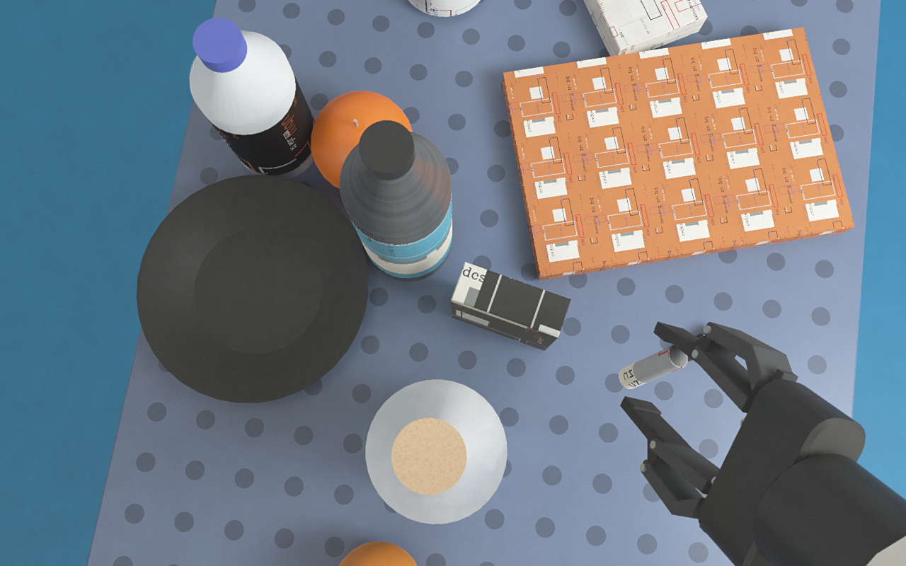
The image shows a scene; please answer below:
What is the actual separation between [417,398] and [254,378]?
0.238 metres

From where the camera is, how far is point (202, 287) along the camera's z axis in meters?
0.639

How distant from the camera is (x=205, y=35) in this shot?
1.627ft

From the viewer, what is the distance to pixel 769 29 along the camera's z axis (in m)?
0.681

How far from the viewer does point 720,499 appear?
0.398 m

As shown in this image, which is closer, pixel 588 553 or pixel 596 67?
pixel 588 553

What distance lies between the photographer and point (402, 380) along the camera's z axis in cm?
62.9

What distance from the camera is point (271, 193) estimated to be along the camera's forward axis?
2.101 ft

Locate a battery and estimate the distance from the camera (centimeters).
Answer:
[652,367], 49.1 centimeters

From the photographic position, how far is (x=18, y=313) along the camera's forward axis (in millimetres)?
1328

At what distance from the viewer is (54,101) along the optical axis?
1.395 metres

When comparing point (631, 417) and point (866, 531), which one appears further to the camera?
point (631, 417)

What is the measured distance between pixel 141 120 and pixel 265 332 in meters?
0.904

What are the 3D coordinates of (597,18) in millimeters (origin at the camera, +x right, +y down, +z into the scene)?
(119, -218, 672)

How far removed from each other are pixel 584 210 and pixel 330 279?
20.5 cm

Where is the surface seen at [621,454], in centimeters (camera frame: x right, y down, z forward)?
(12.7, 13.0, 61.8)

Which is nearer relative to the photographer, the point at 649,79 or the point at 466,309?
the point at 466,309

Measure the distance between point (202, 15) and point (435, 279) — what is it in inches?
39.42

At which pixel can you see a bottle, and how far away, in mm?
[436, 451], 324 mm
